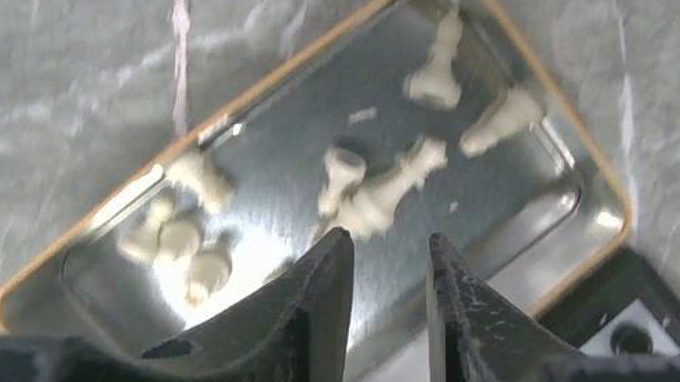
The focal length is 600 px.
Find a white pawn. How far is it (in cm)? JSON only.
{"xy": [515, 112], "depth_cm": 23.0}
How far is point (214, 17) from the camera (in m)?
0.229
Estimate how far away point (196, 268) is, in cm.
23.0
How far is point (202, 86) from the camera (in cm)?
23.2
